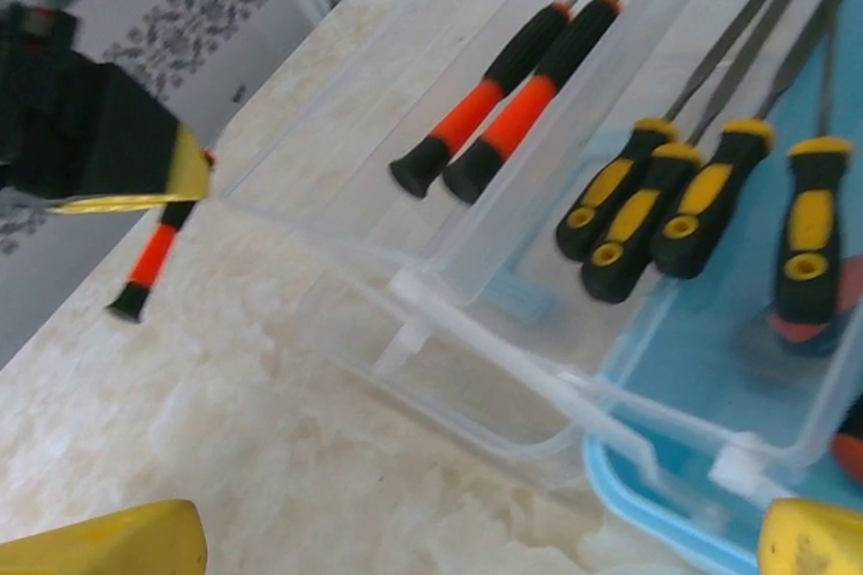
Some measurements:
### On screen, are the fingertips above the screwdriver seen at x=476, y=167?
No.

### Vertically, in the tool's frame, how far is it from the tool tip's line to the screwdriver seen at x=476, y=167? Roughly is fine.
Up 0.03 m.

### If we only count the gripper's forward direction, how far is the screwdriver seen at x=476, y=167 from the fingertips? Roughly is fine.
0.11 m.

